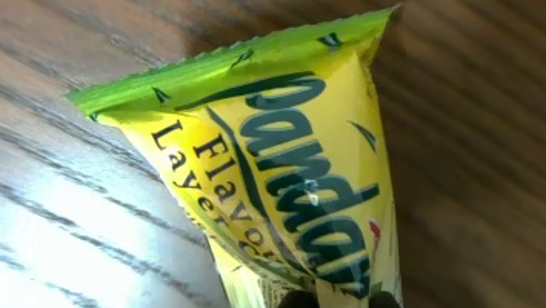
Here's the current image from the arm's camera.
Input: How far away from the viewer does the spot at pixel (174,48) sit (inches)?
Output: 4.4 inches.
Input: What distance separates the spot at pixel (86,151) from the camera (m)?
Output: 0.116 meters.
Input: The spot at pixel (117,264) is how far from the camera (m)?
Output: 0.121 meters.
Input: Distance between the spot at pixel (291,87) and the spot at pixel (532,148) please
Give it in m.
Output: 0.068 meters.
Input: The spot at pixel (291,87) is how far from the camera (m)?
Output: 0.080 meters.
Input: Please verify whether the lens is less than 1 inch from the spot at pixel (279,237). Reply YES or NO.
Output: NO.
